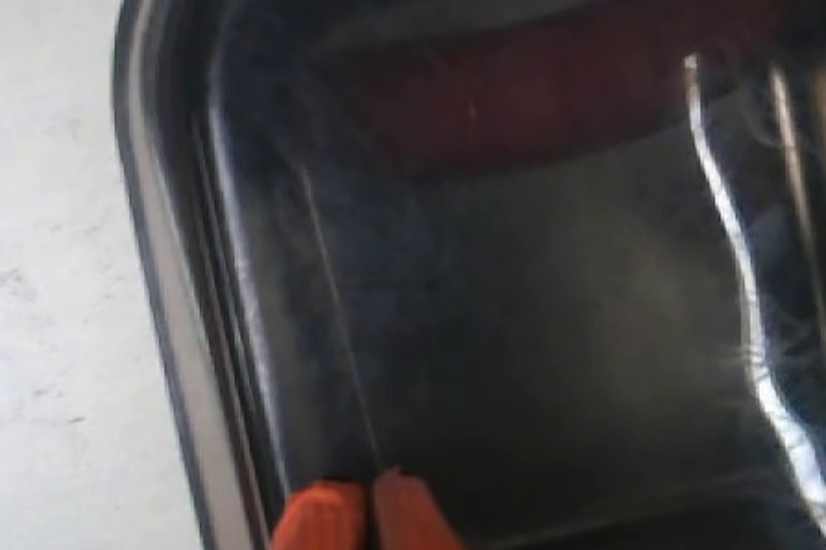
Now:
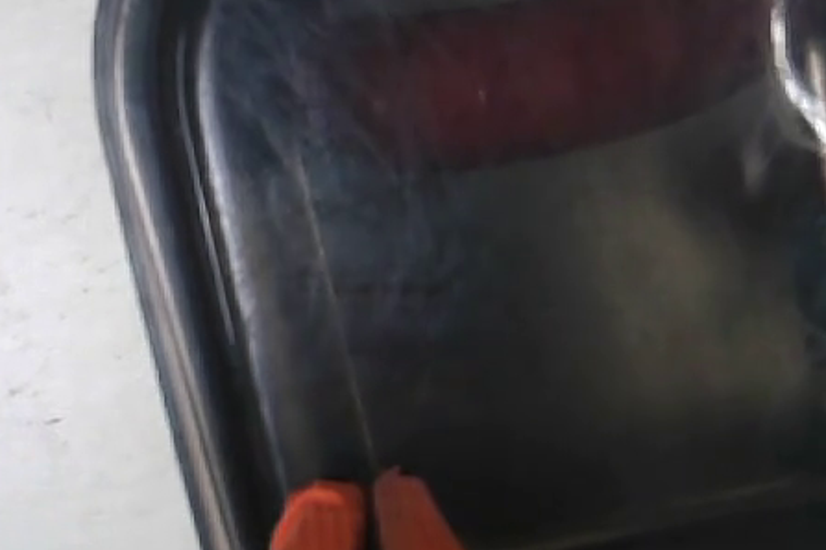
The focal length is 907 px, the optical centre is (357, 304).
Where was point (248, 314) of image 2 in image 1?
[253, 314]
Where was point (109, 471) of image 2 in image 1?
[128, 468]
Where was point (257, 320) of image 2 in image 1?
[262, 319]
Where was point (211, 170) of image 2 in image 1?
[220, 176]
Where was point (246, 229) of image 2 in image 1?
[256, 237]
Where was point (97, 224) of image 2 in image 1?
[118, 235]
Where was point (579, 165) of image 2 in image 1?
[561, 174]
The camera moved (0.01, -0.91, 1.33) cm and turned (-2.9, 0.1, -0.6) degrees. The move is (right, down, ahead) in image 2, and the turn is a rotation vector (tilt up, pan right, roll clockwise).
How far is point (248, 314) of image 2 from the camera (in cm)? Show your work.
Same point in image 1: (253, 314)
Lens distortion: small
Without the rotation = (253, 314) rotated by (2.9, -0.1, 0.6) degrees = (251, 267)
Shift in y = 267 - 314 = -47 px
Pixels from centre = 267 - 304 = -37 px
Depth = (focal length · move down - pixels from centre · move ahead) / shift = (907 · (-0.91) - (-37) · 1.33) / (-47) = (-825.37 - (-49.21)) / (-47) = -776.16 / (-47) = 16.5 cm
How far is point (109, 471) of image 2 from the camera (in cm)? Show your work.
Same point in image 1: (128, 468)
Lens distortion: small
Without the rotation = (128, 468) rotated by (2.9, -0.1, 0.6) degrees = (127, 419)
Shift in y = 419 - 471 = -52 px
Pixels from centre = 419 - 304 = 115 px
Depth = (focal length · move down - pixels from centre · move ahead) / shift = (907 · (-0.91) - 115 · 1.33) / (-52) = (-825.37 - 152.95) / (-52) = -978.32 / (-52) = 18.8 cm
